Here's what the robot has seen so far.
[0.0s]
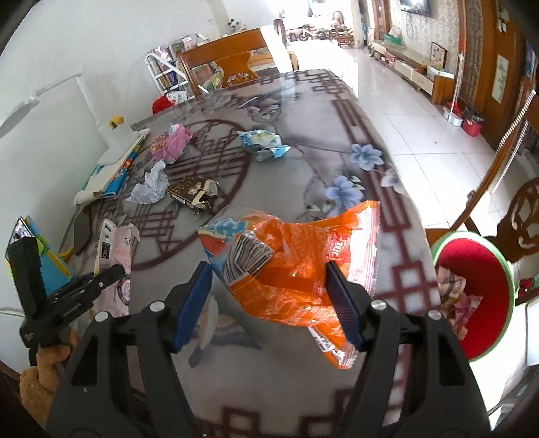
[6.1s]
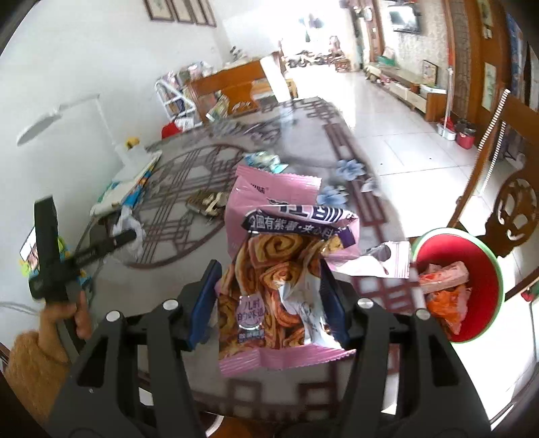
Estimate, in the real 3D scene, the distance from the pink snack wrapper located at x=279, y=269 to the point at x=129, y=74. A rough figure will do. Around 1269 mm
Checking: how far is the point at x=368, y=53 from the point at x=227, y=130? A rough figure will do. Around 4216 mm
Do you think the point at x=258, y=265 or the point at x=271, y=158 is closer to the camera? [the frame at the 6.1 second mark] The point at x=258, y=265
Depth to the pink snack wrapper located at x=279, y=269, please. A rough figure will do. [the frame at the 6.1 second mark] Around 105 mm
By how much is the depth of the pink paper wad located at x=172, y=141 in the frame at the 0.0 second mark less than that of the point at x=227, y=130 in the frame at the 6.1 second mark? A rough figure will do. 296 mm
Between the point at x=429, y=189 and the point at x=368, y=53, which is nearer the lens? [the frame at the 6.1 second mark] The point at x=429, y=189
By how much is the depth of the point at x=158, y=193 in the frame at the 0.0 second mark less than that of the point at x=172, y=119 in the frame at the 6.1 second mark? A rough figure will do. 790 mm
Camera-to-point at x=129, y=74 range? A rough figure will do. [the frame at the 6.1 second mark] Around 755 mm
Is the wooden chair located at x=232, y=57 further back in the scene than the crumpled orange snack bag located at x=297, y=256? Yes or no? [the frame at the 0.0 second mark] Yes
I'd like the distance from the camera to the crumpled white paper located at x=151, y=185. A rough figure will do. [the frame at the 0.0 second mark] Around 323 mm
